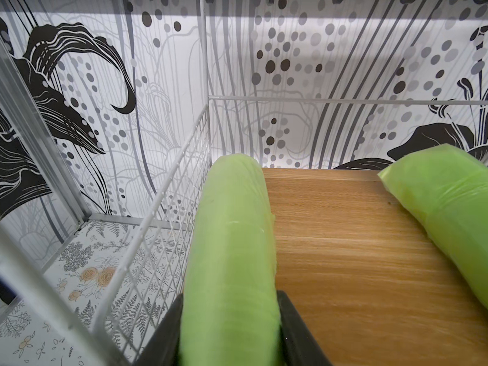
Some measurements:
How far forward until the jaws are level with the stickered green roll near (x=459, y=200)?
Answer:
5.4 cm
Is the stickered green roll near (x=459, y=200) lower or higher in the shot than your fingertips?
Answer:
Higher
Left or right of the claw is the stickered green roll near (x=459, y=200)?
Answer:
Right
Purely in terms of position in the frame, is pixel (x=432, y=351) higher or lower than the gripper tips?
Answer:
Lower
